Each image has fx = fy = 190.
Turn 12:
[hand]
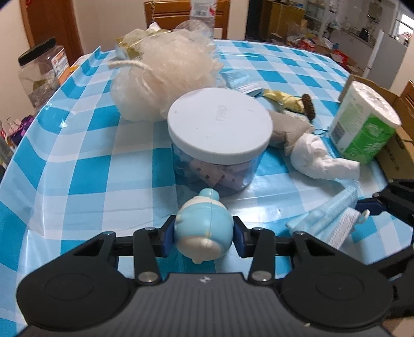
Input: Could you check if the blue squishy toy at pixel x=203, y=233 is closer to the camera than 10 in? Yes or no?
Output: Yes.
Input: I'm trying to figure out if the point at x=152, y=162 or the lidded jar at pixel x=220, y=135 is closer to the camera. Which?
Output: lidded jar at pixel x=220, y=135
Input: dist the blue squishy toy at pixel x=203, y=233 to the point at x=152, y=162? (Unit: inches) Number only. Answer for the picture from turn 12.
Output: 5.3
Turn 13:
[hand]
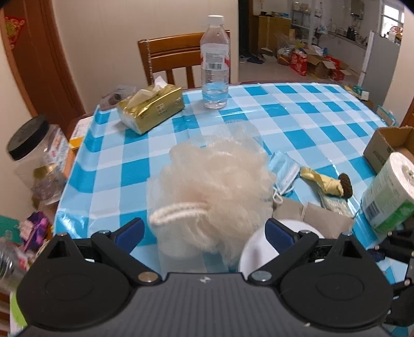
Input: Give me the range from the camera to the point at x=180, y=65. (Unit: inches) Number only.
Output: 28.9
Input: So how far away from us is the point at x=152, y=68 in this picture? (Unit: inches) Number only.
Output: 27.8
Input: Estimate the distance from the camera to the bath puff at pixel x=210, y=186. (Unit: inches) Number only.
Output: 6.5
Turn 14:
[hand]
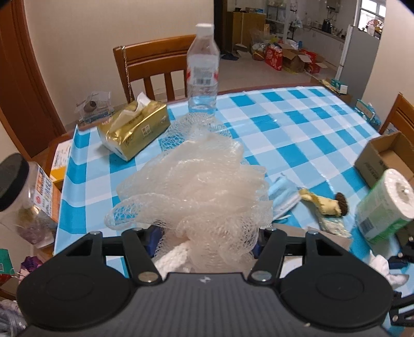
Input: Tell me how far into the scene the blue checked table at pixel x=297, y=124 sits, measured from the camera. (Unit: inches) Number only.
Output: 17.5
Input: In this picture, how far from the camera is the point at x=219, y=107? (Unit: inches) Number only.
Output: 18.9
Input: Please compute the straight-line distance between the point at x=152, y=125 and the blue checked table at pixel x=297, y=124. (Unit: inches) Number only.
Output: 13.9
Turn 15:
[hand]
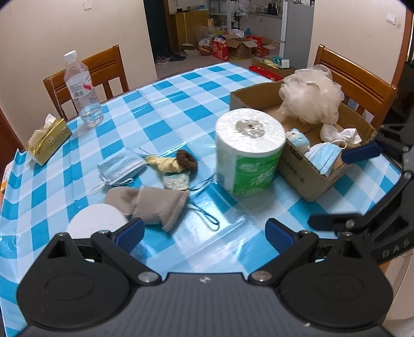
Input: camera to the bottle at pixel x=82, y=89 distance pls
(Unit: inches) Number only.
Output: 14.7
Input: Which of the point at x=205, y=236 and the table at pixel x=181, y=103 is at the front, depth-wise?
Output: point at x=205, y=236
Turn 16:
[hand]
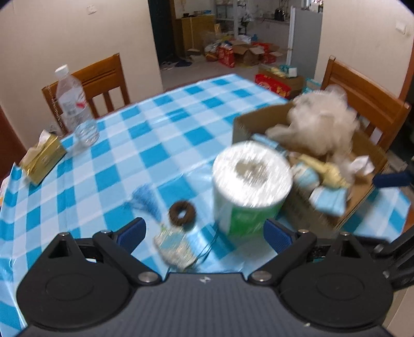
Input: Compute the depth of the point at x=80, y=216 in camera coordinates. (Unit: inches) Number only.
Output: 12.2
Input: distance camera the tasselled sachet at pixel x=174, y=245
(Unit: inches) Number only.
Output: 10.1
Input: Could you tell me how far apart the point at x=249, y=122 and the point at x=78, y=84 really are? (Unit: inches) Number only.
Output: 15.8
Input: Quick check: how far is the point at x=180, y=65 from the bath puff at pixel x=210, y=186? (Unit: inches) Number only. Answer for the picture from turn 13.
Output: 29.6
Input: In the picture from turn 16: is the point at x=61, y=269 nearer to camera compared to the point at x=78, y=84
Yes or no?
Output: Yes.
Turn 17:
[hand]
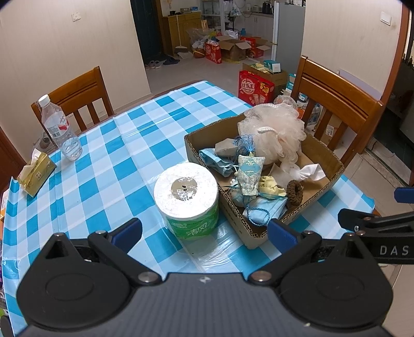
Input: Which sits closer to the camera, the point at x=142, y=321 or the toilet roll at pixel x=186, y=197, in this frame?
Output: point at x=142, y=321
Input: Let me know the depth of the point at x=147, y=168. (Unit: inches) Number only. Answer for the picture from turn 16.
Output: 14.9
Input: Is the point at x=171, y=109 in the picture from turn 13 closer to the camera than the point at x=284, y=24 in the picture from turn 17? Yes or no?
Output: Yes.
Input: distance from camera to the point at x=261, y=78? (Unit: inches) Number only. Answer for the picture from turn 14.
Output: 94.6
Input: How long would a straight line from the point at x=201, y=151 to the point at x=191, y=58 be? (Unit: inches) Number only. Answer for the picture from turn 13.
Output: 28.6
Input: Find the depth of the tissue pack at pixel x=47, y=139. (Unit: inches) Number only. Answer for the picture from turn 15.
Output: 15.1
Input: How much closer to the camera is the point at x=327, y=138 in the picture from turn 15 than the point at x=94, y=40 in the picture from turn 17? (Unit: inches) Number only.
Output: 39.0
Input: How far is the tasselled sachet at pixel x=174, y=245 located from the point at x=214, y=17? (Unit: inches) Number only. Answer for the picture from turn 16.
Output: 167.9
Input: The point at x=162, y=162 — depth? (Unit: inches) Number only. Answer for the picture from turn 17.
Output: 18.3
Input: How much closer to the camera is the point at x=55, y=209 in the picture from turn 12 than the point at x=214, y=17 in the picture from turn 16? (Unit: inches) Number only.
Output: 109.3
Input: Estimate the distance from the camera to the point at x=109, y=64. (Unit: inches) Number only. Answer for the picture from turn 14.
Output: 58.1
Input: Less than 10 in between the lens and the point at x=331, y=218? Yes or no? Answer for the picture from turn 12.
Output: Yes.
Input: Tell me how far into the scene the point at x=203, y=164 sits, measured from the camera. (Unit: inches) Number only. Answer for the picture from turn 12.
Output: 6.4
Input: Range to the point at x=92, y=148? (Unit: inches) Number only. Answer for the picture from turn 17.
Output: 20.7
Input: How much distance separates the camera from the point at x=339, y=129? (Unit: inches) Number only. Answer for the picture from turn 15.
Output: 15.0
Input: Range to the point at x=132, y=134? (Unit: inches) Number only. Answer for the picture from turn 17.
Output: 21.4
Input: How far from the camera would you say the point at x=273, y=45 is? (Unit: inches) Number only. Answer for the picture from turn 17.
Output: 72.4
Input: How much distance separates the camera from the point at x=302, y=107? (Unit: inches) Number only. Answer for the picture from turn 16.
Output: 12.7
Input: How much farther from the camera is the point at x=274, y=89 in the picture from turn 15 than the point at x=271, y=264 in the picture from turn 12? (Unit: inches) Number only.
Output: 13.6
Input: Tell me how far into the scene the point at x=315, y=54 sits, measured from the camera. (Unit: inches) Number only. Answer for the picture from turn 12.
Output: 22.3
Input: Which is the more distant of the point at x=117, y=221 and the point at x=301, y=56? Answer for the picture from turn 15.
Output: point at x=301, y=56
